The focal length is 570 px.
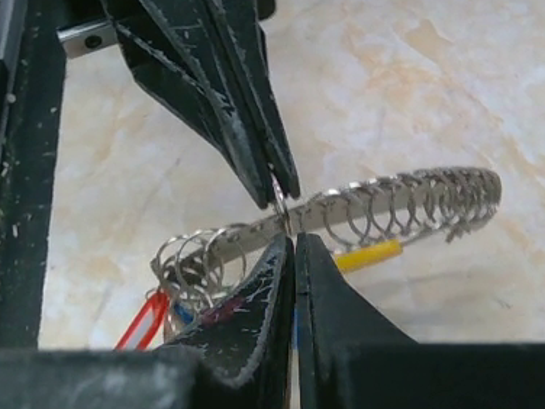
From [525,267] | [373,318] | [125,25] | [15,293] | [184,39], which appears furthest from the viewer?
[15,293]

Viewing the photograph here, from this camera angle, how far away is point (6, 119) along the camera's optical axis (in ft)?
1.23

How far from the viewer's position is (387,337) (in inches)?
3.15

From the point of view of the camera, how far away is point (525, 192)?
1.041 feet

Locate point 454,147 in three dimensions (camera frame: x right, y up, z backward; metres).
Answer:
(0.110, 0.035, -0.335)

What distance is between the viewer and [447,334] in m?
0.28

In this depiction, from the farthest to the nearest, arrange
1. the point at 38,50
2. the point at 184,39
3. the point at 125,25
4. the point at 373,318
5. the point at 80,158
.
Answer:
the point at 38,50, the point at 80,158, the point at 125,25, the point at 184,39, the point at 373,318

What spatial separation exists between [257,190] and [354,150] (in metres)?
0.18

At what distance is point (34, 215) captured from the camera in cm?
33.9

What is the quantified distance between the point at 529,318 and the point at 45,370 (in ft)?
0.95

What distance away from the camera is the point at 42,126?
37.2cm

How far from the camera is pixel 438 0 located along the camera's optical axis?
40.1 cm

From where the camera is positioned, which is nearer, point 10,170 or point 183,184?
point 183,184

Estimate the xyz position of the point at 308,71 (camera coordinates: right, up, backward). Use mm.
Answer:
(24, 87, -368)

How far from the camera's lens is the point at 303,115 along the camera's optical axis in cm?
35.0

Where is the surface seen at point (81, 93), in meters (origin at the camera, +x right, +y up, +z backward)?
(-0.120, 0.071, -0.364)

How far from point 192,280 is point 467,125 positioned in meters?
0.23

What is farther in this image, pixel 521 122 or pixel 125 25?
pixel 521 122

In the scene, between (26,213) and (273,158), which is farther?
(26,213)

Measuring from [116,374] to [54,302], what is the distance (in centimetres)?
28.1

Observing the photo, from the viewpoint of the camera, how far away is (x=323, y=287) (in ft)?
0.34

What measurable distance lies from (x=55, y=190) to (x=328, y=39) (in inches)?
7.83

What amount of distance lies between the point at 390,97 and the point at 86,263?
8.05 inches
